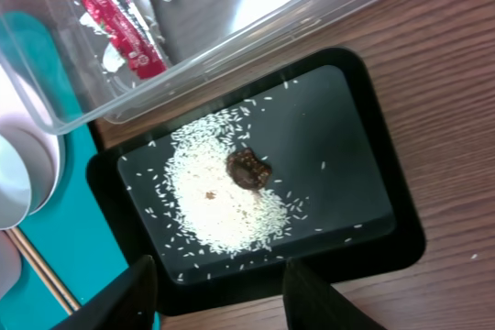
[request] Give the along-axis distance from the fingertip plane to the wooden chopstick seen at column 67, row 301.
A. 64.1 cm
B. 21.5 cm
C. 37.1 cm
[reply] B
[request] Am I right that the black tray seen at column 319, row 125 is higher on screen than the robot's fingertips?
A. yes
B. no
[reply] A
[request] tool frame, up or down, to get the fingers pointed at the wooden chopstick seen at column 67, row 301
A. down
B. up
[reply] A
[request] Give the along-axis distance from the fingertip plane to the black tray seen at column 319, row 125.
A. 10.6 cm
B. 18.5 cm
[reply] B
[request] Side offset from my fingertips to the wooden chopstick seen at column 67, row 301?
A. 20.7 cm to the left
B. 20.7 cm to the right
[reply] A
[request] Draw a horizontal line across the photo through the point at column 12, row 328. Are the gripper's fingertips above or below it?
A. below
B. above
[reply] B
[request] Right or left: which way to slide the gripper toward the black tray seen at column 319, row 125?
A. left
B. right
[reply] B
